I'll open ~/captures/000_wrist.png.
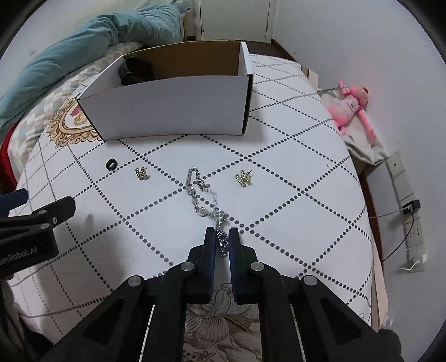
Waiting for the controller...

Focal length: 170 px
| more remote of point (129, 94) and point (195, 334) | point (129, 94) |
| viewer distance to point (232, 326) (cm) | 9.7 |
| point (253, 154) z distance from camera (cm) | 16.3 |
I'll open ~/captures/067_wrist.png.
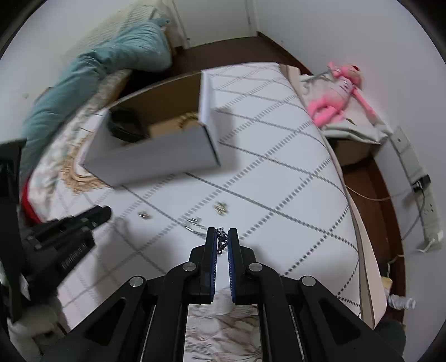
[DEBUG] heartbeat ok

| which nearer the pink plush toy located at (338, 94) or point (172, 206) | point (172, 206) |
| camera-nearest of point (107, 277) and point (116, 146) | point (107, 277) |
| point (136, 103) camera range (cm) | 22.3 |
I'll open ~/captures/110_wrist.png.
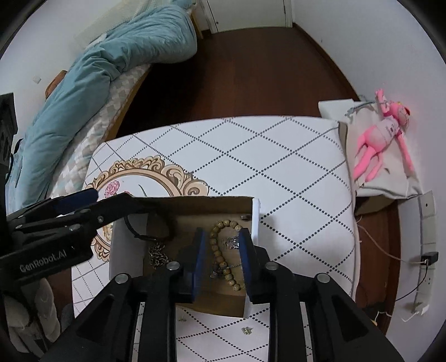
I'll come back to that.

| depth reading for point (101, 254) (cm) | 26.4 |
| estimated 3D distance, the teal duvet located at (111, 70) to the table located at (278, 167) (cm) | 65.5 |
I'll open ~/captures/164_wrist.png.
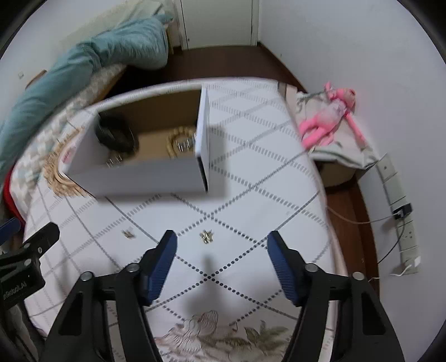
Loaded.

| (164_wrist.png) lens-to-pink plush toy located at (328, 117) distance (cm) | 54.8 |
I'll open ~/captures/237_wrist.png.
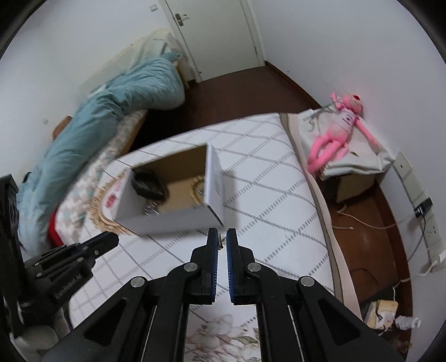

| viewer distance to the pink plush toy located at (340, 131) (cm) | 54.9 |
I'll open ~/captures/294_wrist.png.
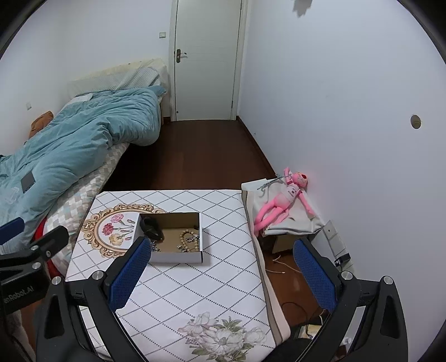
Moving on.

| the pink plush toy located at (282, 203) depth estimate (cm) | 90.6 |
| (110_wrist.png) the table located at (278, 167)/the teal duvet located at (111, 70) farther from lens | teal duvet |
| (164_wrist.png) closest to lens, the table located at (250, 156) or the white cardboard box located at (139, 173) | white cardboard box |
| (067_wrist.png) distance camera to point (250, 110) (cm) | 23.8 |
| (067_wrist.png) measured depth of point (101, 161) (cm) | 16.8 |
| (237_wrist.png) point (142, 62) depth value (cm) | 121.4 |
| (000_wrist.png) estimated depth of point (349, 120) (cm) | 53.3 |
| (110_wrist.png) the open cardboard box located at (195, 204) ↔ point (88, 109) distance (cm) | 50.5 |
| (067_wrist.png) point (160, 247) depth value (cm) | 17.7 |
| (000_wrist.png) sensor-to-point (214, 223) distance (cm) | 13.4 |
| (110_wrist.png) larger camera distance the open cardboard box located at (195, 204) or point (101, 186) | point (101, 186) |
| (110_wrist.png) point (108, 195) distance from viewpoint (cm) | 30.4 |
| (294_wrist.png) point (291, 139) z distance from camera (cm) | 103.3 |
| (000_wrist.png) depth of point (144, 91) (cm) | 12.0 |
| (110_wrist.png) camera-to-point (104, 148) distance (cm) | 36.0 |
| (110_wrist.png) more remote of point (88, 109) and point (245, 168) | point (88, 109) |
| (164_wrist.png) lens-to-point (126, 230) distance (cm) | 18.4 |
